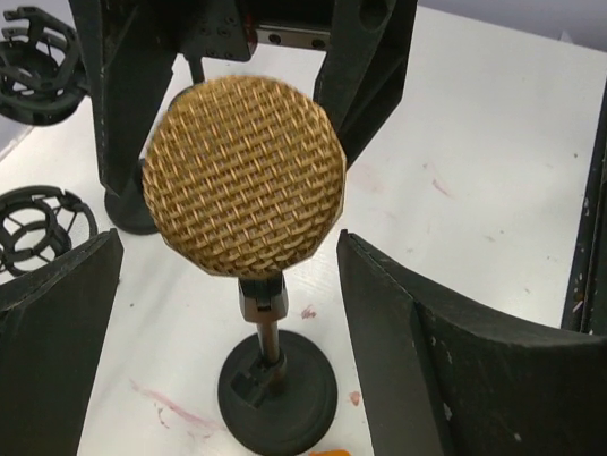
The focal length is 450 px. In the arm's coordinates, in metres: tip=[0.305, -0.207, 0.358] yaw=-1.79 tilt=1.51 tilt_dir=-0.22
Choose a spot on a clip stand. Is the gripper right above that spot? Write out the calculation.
Clip stand: pixel (279, 405)
Going straight down, the gripper lands at: (228, 245)
Gap right in the picture ~ 0.006 m
Gap up in the picture ~ 0.009 m (as if seen from straight overhead; perspective puts the point's pixel below the landing spot)
Picture right, in the arm's axes = (cos(yaw), sin(yaw)) = (cos(-1.79), sin(-1.79)) = (-0.217, -0.976)
Picture up, in the arm's axes = (-sin(yaw), cos(yaw)) = (0.976, -0.217)
Move = gap right * picture right + gap up * picture up = 0.006 * (-0.217, -0.976) + 0.009 * (0.976, -0.217) = (0.007, -0.008) m
Target = tip + move = (0.305, -0.207) + (0.007, -0.008) = (0.312, -0.215) m
Length of the move = sqrt(0.007**2 + (-0.008)**2) = 0.011 m
Lined up (within 0.02 m)? 0.011 < 0.02, so yes
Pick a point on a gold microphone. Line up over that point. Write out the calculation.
Gold microphone: pixel (246, 161)
Going straight down, the gripper lands at: (228, 245)
Gap right in the picture ~ 0.011 m
Gap up in the picture ~ -0.006 m (as if seen from straight overhead; perspective puts the point's pixel above the landing spot)
Picture right, in the arm's axes = (cos(yaw), sin(yaw)) = (cos(-1.79), sin(-1.79)) = (-0.217, -0.976)
Picture up, in the arm's axes = (-sin(yaw), cos(yaw)) = (0.976, -0.217)
Move = gap right * picture right + gap up * picture up = 0.011 * (-0.217, -0.976) + (-0.006) * (0.976, -0.217) = (-0.008, -0.009) m
Target = tip + move = (0.305, -0.207) + (-0.008, -0.009) = (0.297, -0.216) m
Length of the move = sqrt((-0.008)**2 + (-0.009)**2) = 0.012 m
Already lined up (within 0.02 m)? 0.012 < 0.02, so yes
